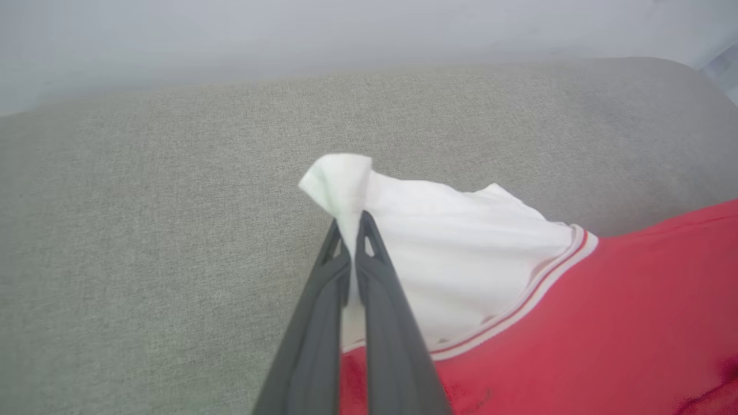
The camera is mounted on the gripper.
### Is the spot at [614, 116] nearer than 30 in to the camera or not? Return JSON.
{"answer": true}

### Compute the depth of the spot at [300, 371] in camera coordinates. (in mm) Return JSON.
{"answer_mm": 54}

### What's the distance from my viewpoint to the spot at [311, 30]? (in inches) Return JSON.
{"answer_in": 16.5}

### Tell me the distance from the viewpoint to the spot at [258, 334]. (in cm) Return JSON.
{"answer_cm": 18.7}

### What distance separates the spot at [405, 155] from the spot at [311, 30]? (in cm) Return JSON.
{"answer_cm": 28.3}

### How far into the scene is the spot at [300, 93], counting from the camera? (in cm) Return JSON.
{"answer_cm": 30.4}

